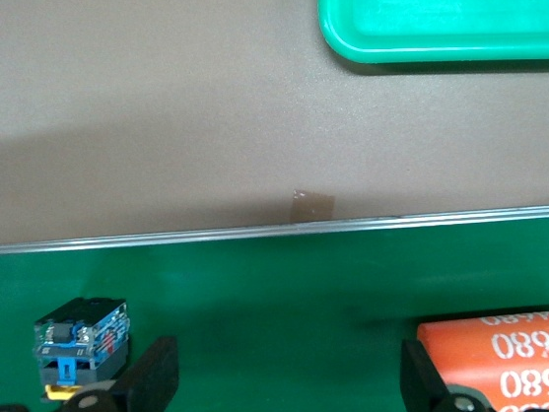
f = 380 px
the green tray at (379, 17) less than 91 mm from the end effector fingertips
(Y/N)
N

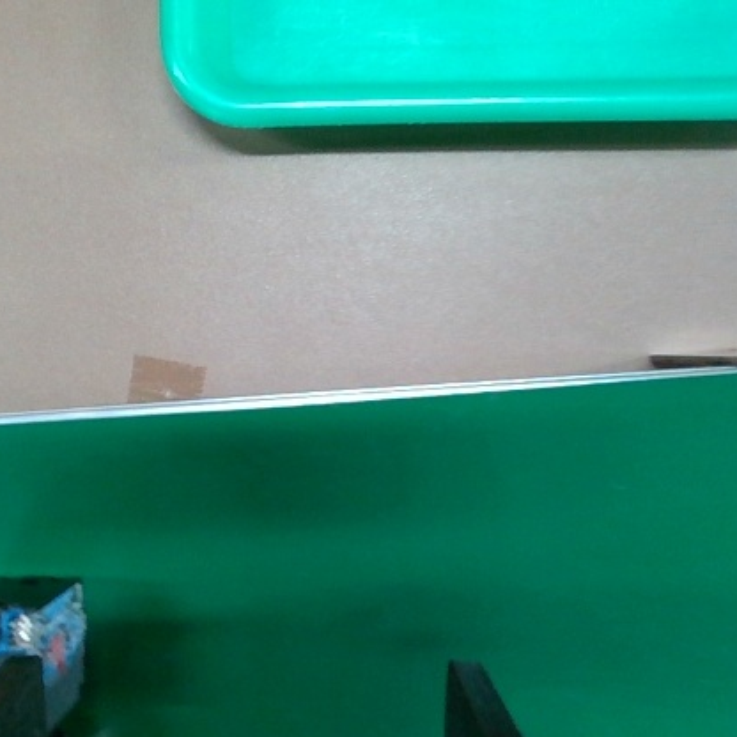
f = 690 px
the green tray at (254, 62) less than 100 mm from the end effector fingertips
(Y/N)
N

